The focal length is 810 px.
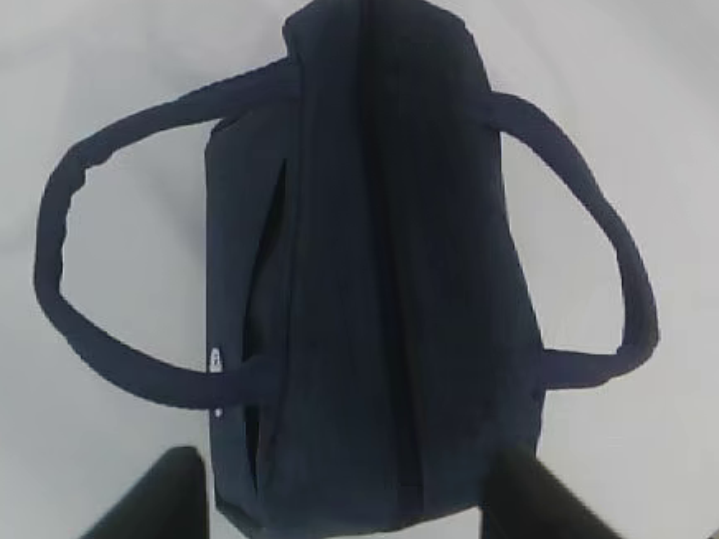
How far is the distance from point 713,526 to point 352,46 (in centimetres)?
37.3

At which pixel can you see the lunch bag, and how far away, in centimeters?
[365,251], 32.5 centimeters

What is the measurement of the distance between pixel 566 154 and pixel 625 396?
0.199m

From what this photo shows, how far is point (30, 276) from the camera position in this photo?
0.477m

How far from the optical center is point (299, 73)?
0.355 metres

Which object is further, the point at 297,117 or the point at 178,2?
the point at 178,2

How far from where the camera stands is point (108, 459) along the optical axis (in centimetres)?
45.9

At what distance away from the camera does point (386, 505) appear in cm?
31.2

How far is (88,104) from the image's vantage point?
508mm

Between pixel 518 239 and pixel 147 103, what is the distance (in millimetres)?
254

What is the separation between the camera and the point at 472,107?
0.358 m

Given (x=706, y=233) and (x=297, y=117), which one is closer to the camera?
(x=297, y=117)

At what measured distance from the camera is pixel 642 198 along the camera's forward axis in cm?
55.6

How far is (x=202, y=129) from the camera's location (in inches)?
20.29

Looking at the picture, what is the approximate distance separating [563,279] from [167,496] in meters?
0.462

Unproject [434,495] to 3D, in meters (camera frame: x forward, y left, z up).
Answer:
(0.313, -0.029, -0.087)

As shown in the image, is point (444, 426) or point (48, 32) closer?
point (444, 426)

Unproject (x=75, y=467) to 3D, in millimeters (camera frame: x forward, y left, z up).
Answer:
(455, 162, -112)
